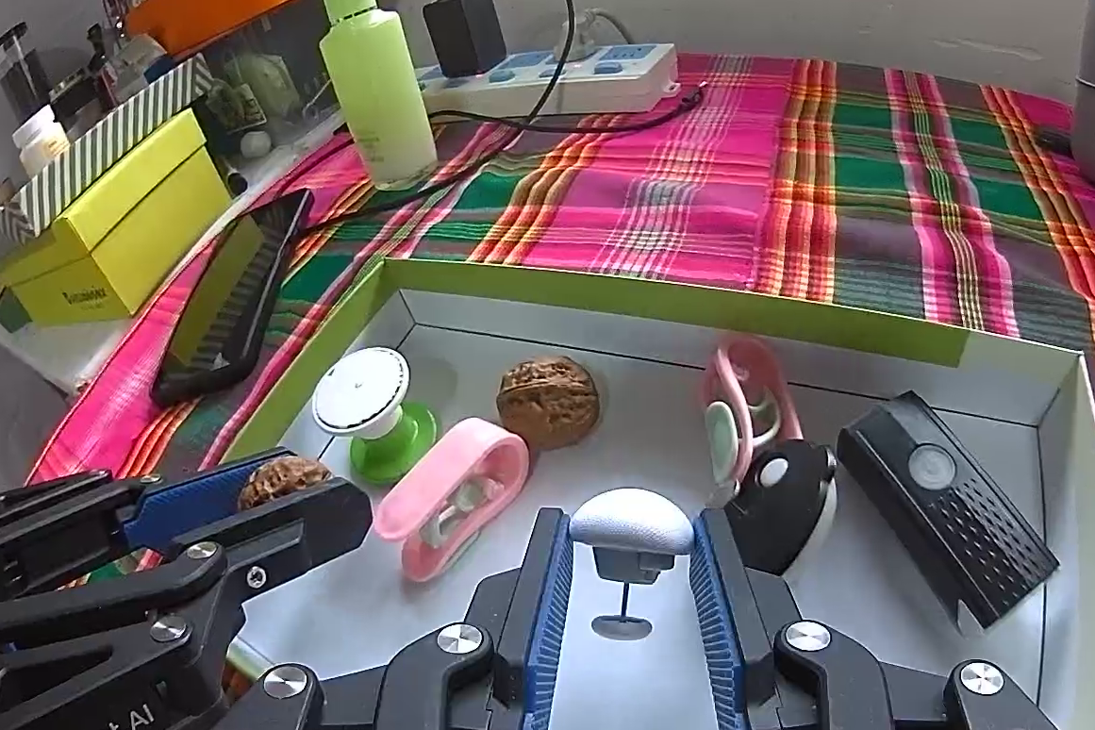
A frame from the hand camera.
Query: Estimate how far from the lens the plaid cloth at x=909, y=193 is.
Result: 24.1 cm
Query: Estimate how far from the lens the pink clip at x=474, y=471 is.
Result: 15.7 cm
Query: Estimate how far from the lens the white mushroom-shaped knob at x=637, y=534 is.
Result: 10.9 cm
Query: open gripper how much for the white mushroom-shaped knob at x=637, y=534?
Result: 2.0 cm
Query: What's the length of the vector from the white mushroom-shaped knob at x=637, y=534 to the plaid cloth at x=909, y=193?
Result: 22.2 cm
